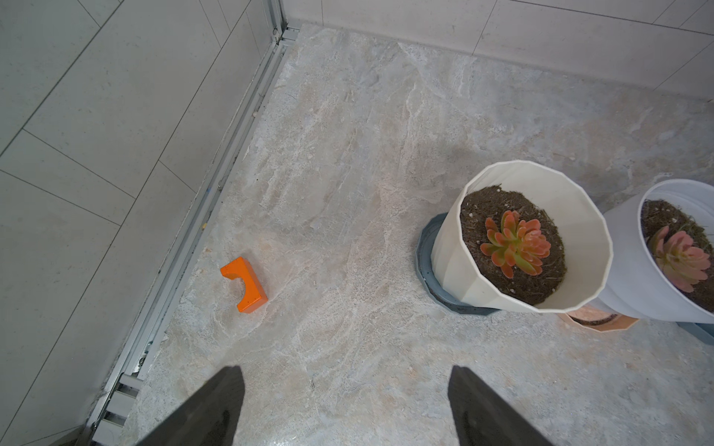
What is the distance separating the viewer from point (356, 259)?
34.6cm

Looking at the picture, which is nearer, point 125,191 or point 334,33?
point 125,191

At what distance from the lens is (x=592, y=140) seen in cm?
40.9

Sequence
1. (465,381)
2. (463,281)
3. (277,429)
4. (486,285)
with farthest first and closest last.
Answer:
(277,429), (463,281), (486,285), (465,381)

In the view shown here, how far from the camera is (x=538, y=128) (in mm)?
416

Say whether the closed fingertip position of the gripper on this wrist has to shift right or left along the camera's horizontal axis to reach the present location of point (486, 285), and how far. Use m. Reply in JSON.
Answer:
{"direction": "right", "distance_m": 0.118}

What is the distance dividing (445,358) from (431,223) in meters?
0.164

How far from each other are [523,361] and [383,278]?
195 mm

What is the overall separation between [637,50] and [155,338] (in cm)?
86.8

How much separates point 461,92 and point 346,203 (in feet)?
0.940

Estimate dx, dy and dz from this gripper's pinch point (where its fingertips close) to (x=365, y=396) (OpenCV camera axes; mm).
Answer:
(22, 130, 200)

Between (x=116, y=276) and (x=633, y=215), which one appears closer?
(x=633, y=215)

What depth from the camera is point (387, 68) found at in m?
0.455

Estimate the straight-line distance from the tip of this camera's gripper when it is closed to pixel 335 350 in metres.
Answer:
0.231

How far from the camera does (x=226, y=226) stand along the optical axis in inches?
14.21

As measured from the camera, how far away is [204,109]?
1.288ft

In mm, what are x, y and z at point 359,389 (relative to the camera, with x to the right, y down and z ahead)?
(15, 173, 298)

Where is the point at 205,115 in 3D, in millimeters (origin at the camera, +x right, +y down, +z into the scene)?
(-225, -178, 397)

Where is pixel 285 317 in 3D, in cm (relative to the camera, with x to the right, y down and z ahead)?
(-7.9, 10.1, 32.1)

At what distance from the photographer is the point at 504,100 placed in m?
0.433

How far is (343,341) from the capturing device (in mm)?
313

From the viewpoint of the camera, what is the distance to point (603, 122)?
1.378 feet

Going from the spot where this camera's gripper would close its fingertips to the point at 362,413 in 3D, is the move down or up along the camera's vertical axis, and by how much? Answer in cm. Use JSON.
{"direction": "down", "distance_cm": 14.5}

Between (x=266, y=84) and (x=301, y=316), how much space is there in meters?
0.390

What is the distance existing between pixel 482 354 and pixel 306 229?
0.900ft

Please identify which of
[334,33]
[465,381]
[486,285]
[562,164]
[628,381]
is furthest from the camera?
[334,33]

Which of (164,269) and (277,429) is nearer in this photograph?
(277,429)
